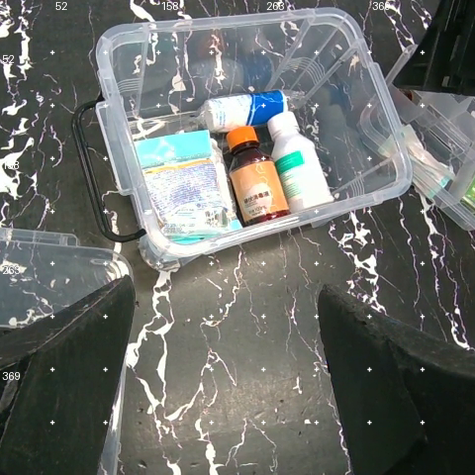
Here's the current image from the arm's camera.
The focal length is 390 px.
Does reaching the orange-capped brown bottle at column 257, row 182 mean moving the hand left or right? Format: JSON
{"result": "right"}

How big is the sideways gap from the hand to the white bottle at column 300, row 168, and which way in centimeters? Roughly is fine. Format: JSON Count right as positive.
{"right_cm": 7}

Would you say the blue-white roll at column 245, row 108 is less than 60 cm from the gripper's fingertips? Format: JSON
{"result": true}

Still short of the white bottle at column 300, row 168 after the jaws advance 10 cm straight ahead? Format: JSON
{"result": true}

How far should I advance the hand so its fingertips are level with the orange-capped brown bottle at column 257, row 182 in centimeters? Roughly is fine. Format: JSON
{"result_cm": 19}

